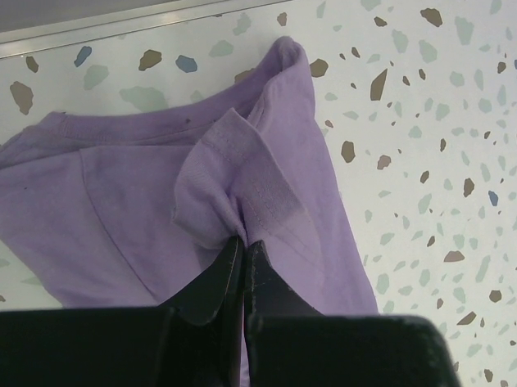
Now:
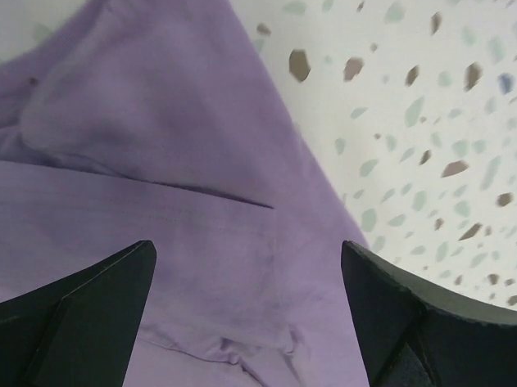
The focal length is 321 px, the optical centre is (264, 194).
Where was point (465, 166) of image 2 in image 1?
[461, 257]
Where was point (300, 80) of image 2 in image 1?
[347, 162]
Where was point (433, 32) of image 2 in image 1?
[440, 150]
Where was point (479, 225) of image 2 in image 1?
[474, 314]
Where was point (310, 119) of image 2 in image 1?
[350, 190]
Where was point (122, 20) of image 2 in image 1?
[245, 99]
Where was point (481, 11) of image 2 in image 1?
[474, 144]
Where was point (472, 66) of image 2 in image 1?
[467, 180]
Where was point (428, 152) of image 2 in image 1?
[433, 237]
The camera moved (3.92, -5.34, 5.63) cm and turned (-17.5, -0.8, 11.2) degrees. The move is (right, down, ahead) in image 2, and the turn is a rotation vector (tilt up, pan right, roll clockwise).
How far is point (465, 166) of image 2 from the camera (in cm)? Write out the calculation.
In image 1: (461, 257)
Lens distortion: small
With the camera's turn undone = (461, 257) rotated by (17.5, 0.8, -11.2) degrees = (467, 118)
Parallax in y = 118 - 166 = -48 px
Pixels from centre = 118 - 194 = -76 px
Depth = (focal length * move down - pixels from centre * move ahead) / parallax = (321 * (-5.34) - (-76) * 5.63) / (-48) = (-1714.14 - (-427.88)) / (-48) = -1286.26 / (-48) = 26.8 cm
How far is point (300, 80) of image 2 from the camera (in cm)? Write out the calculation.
In image 1: (347, 162)
Lens distortion: small
With the camera's turn undone = (347, 162) rotated by (17.5, 0.8, -11.2) degrees = (341, 39)
Parallax in x = 341 - 300 = 41 px
Pixels from centre = 341 - 264 = 77 px
Depth = (focal length * move right - pixels from centre * move ahead) / parallax = (321 * 3.92 - 77 * 5.63) / 41 = (1258.32 - 433.51) / 41 = 824.81 / 41 = 20.1 cm
